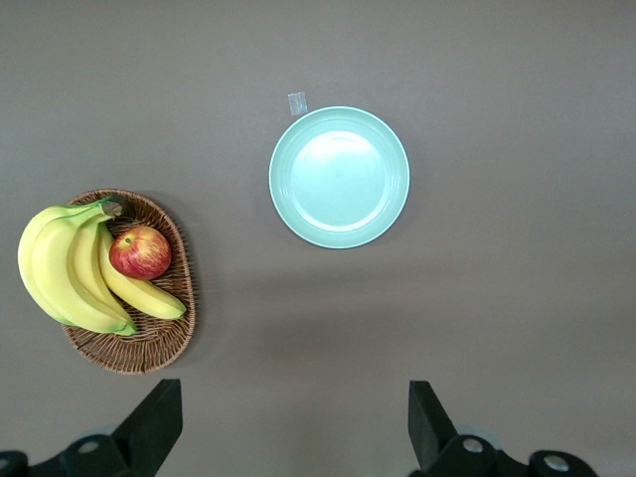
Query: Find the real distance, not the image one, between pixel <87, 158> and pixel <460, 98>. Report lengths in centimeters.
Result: Best guess: 55.2 centimeters.
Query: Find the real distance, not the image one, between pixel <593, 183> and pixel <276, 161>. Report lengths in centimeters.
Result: Best guess: 46.6 centimeters.
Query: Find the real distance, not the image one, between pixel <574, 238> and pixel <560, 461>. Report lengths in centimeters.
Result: Best guess: 58.4 centimeters.
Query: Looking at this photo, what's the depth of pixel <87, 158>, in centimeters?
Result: 56.6 centimeters from the camera.
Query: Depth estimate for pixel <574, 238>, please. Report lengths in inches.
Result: Close to 22.7 inches.
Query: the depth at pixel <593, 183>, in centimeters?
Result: Depth: 56.4 centimeters.
